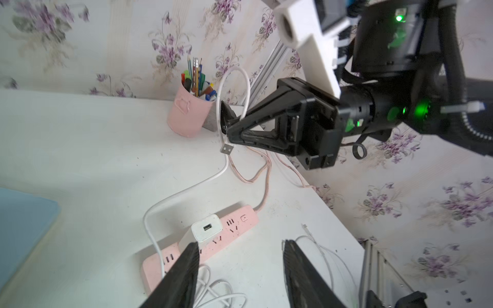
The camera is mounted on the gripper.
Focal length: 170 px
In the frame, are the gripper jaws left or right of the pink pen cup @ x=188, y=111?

right

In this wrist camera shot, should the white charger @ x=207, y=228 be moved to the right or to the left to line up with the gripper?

right

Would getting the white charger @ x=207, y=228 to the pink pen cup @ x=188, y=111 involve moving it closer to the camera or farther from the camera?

farther

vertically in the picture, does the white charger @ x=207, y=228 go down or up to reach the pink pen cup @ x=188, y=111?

up

